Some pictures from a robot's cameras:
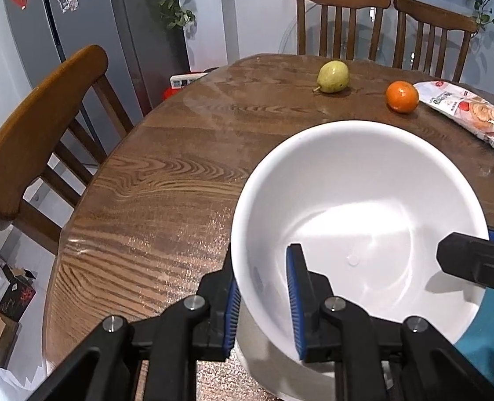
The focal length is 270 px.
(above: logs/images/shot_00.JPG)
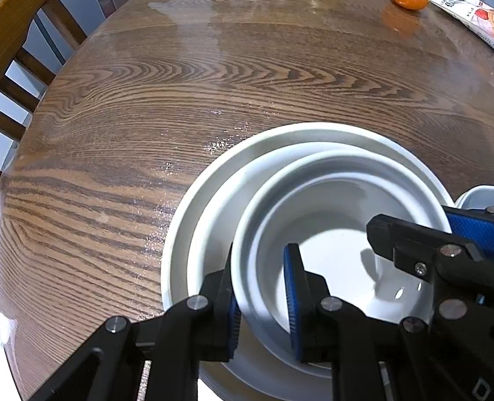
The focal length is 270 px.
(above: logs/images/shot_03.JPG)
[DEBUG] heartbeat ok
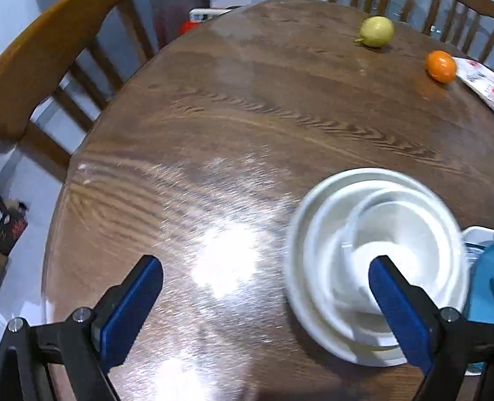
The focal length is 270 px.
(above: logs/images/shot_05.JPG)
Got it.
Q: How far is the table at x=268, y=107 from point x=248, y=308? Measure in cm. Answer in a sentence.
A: The table at x=268, y=107 and point x=248, y=308 sit about 21.5 cm from each other.
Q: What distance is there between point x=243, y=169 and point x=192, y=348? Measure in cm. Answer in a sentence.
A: Measured point to point, point x=243, y=169 and point x=192, y=348 are 16.7 cm apart.
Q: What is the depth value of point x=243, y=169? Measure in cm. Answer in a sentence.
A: The z-distance from the camera to point x=243, y=169 is 25.8 cm.
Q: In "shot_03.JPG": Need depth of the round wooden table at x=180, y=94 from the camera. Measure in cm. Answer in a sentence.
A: Seen from the camera, the round wooden table at x=180, y=94 lies at a depth of 21.8 cm.
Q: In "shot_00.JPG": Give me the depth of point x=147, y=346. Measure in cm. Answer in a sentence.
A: Point x=147, y=346 is at a depth of 6.7 cm.
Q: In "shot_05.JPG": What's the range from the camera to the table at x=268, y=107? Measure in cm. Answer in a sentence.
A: The camera is separated from the table at x=268, y=107 by 29.7 cm.
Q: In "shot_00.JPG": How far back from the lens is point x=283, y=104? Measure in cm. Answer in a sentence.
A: Relative to the camera, point x=283, y=104 sits at a depth of 43.1 cm.
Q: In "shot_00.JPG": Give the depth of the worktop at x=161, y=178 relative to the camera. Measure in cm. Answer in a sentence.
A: From where the picture was taken, the worktop at x=161, y=178 is about 34.3 cm away.
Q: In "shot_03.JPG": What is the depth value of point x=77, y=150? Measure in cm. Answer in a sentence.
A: The distance from the camera to point x=77, y=150 comes out to 20.9 cm.
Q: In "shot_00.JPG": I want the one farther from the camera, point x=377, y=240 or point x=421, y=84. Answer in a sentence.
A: Comparing how far point x=377, y=240 and point x=421, y=84 are from the camera, the farther is point x=421, y=84.
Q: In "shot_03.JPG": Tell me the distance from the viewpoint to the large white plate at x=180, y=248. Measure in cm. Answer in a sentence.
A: The photo places the large white plate at x=180, y=248 at a depth of 11.2 cm.
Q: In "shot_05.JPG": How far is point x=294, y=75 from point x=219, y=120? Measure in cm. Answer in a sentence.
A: The vector from point x=294, y=75 to point x=219, y=120 has a length of 12.9 cm.
